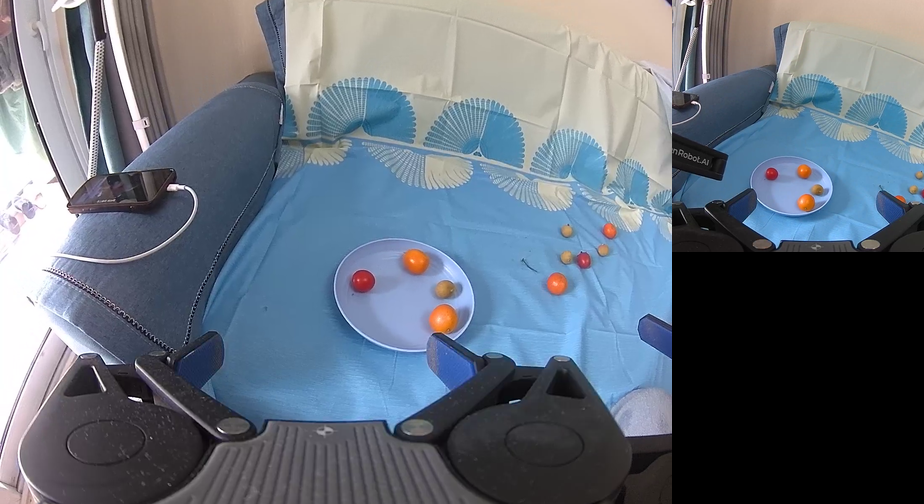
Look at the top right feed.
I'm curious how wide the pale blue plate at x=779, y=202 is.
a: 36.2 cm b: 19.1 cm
b: 19.1 cm
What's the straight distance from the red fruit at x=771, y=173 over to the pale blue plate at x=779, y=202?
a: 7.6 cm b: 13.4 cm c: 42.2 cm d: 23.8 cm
a: 7.6 cm
